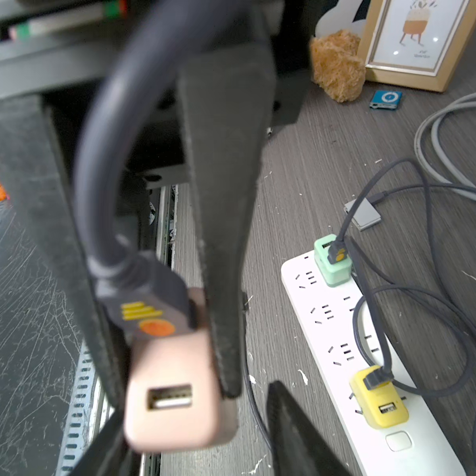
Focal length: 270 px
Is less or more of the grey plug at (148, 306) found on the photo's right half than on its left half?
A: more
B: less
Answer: B
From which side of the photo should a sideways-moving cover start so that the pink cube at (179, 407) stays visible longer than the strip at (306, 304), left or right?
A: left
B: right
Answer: B
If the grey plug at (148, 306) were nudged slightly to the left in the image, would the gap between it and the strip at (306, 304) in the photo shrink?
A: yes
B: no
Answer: B
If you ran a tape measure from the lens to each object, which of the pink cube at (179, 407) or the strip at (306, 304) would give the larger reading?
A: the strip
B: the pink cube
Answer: A
